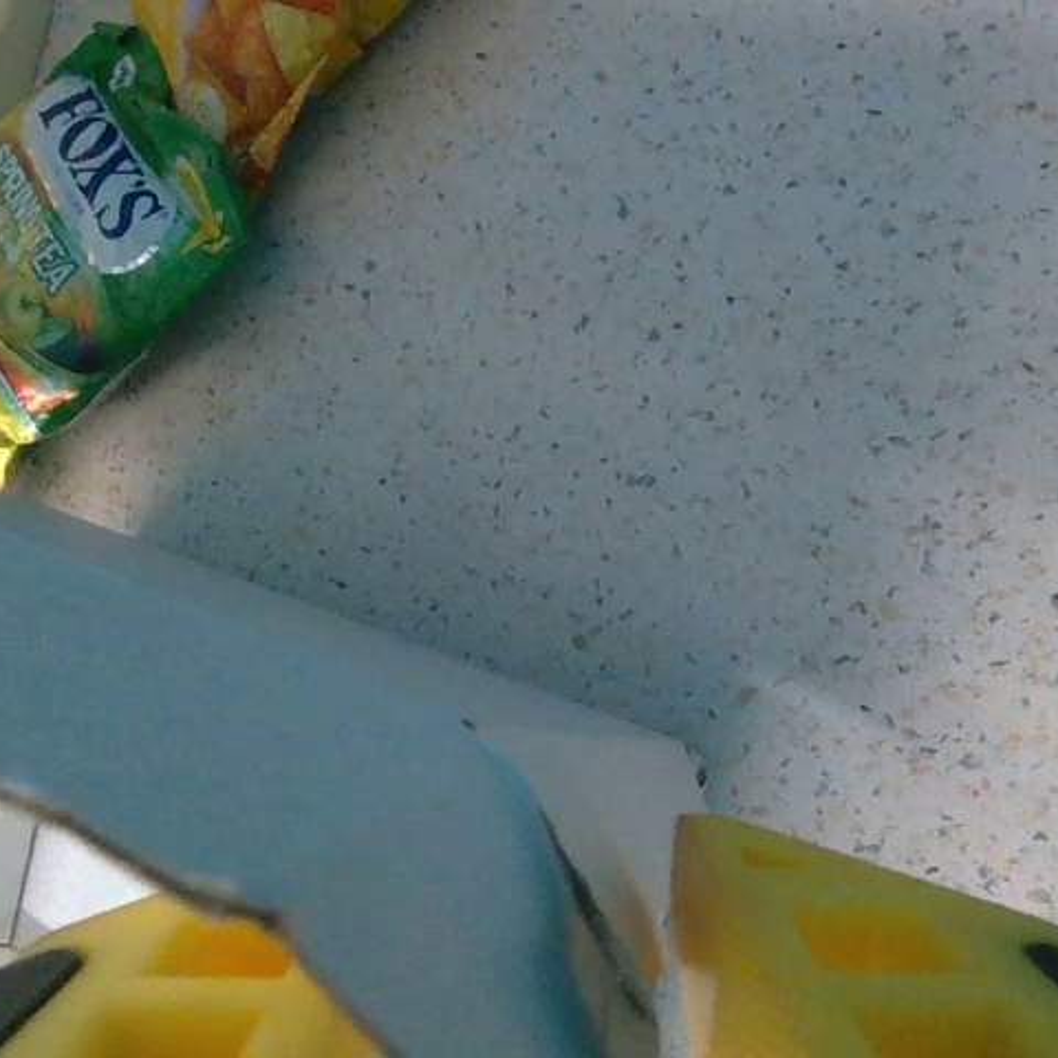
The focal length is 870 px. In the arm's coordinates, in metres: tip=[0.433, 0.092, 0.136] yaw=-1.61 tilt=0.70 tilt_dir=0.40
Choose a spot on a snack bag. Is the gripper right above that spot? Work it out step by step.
Snack bag: at (247, 60)
Spot straight below the gripper: (713, 759)
Error right in the picture ≈ -0.121 m
Error up in the picture ≈ 0.197 m
Picture right, in the arm's axes = (cos(yaw), sin(yaw)) = (cos(-1.61), sin(-1.61)) = (-0.039, -0.999)
Picture up, in the arm's axes = (-sin(yaw), cos(yaw)) = (0.999, -0.039)
Move = error right × picture right + error up × picture up = -0.121 × (-0.039, -0.999) + 0.197 × (0.999, -0.039) = (0.202, 0.113) m
Target = tip + move = (0.433, 0.092) + (0.202, 0.113) = (0.635, 0.205) m
Distance to move = √(0.202² + 0.113²) = 0.231 m
Lined up (within 0.02 m)? 0.231 ≥ 0.02, so no
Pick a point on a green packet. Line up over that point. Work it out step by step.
Green packet: at (84, 221)
Spot straight below the gripper: (713, 759)
Error right in the picture ≈ -0.176 m
Error up in the picture ≈ 0.157 m
Picture right, in the arm's axes = (cos(yaw), sin(yaw)) = (cos(-1.61), sin(-1.61)) = (-0.039, -0.999)
Picture up, in the arm's axes = (-sin(yaw), cos(yaw)) = (0.999, -0.039)
Move = error right × picture right + error up × picture up = -0.176 × (-0.039, -0.999) + 0.157 × (0.999, -0.039) = (0.164, 0.170) m
Target = tip + move = (0.433, 0.092) + (0.164, 0.170) = (0.597, 0.262) m
Distance to move = √(0.164² + 0.170²) = 0.236 m
Lined up before moving (within 0.02 m)? 0.236 ≥ 0.02, so no
